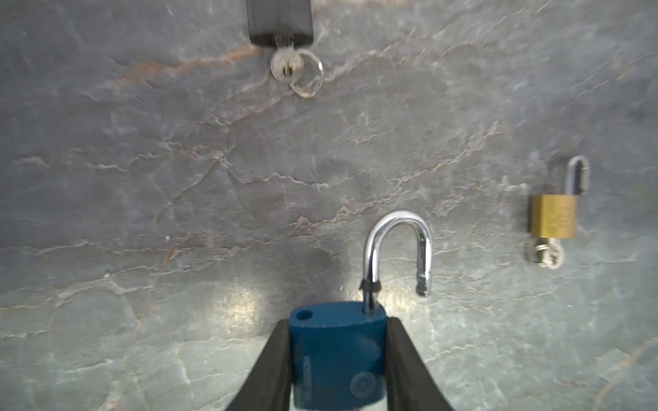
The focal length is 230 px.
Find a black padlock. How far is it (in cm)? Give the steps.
Pixel: (279, 20)
Opposite edges: (248, 23), (312, 23)
Size in pixels = 312 - 248 = 64 px
Physical size ≈ 3.2 cm
Depth = focal length × physical size / size in pixels = 230 × 3.2 / 64 = 11.5 cm
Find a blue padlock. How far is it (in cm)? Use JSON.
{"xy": [337, 331], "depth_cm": 8.2}
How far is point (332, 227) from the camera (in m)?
0.130
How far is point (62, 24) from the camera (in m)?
0.112
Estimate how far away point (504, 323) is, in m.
0.146
